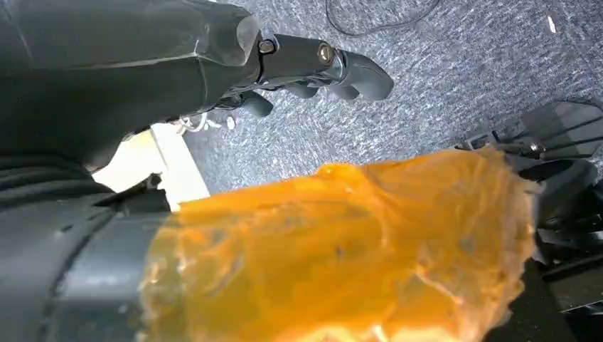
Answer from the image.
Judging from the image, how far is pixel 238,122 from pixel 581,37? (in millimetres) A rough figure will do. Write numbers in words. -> Nine hundred ninety-two millimetres
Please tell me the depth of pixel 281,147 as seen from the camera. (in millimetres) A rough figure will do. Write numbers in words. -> One thousand forty-six millimetres
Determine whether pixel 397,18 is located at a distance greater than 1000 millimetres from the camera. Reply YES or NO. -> NO
